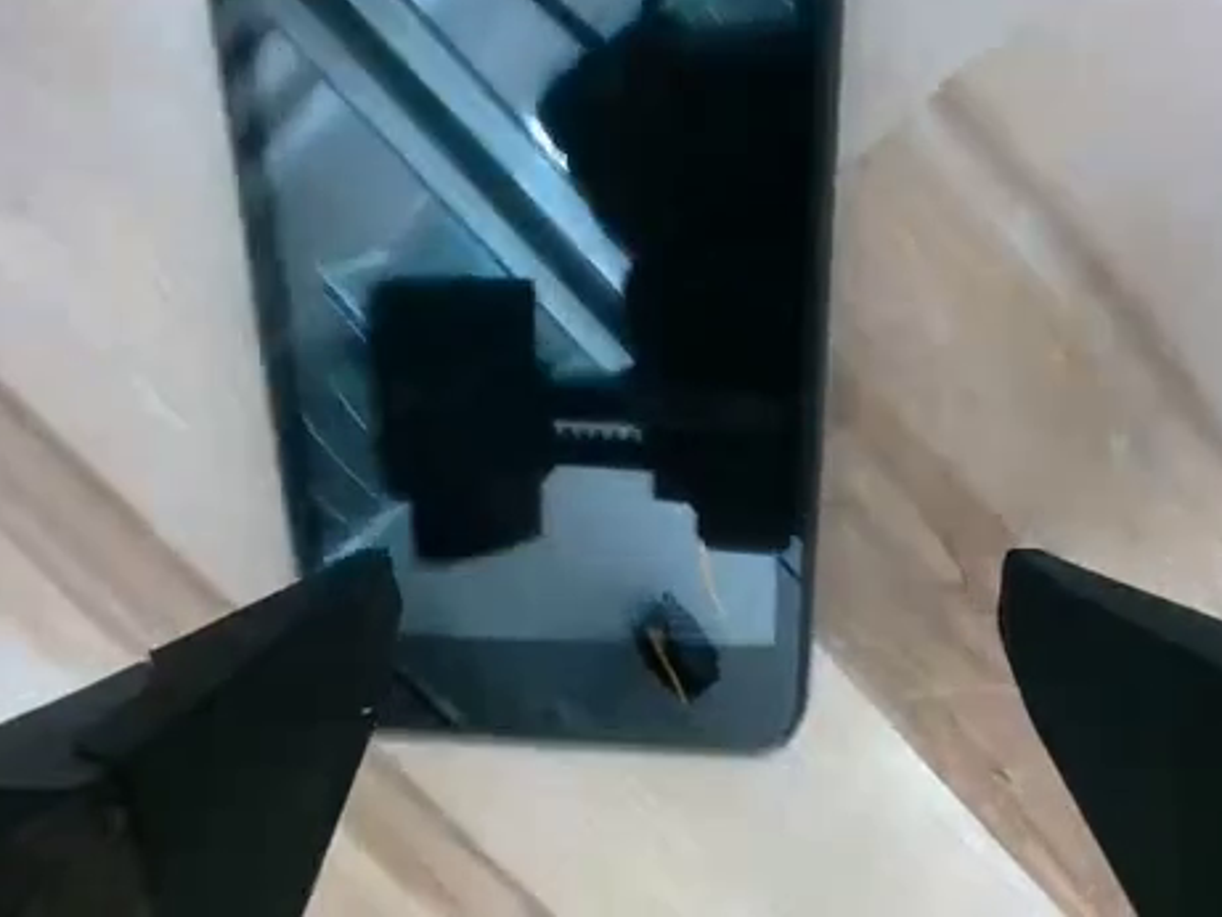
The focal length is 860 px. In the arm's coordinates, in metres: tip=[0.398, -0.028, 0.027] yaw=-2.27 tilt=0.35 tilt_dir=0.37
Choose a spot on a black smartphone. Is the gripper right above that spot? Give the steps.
Black smartphone: pixel (534, 133)
Going straight down, the gripper lands at: (746, 538)
Gap right in the picture ≈ -0.027 m
Gap up in the picture ≈ 0.060 m
Picture right, in the arm's axes = (cos(yaw), sin(yaw)) = (cos(-2.27), sin(-2.27)) = (-0.644, -0.765)
Picture up, in the arm's axes = (-sin(yaw), cos(yaw)) = (0.765, -0.644)
Move = gap right × picture right + gap up × picture up = -0.027 × (-0.644, -0.765) + 0.060 × (0.765, -0.644) = (0.063, -0.018) m
Goal = tip + move = (0.398, -0.028) + (0.063, -0.018) = (0.461, -0.046) m
Distance to move = √(0.063² + (-0.018)²) = 0.066 m
Lined up (within 0.02 m)? 0.066 ≥ 0.02, so no
